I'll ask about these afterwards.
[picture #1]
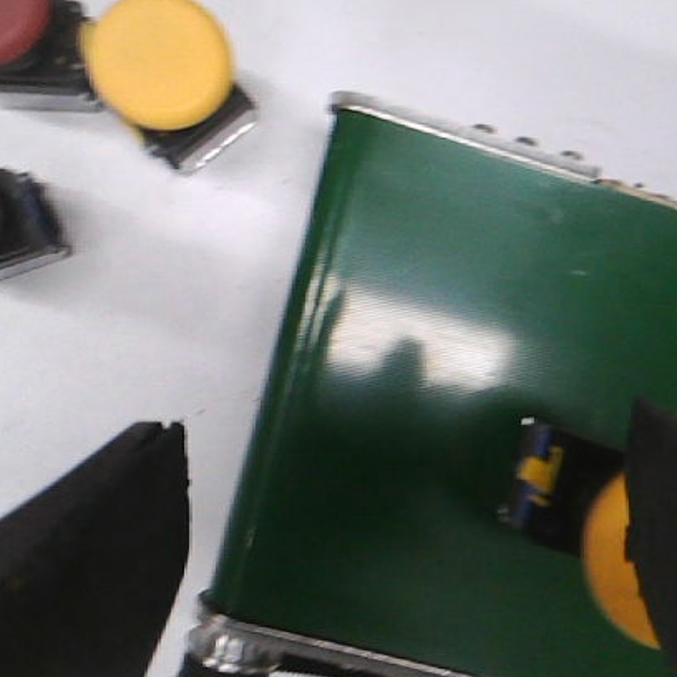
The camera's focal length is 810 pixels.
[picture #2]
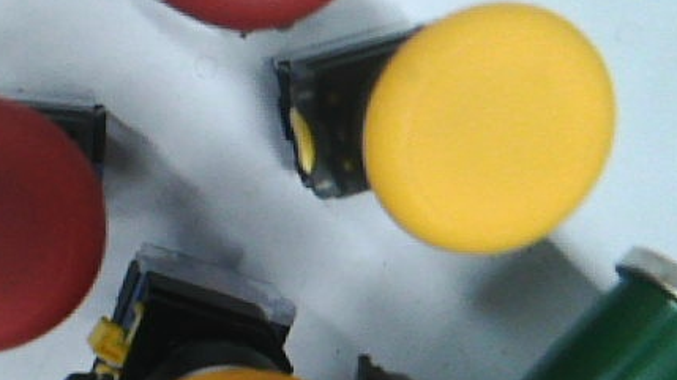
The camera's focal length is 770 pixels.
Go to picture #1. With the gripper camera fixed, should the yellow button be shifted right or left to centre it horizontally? Right
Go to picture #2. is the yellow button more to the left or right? Right
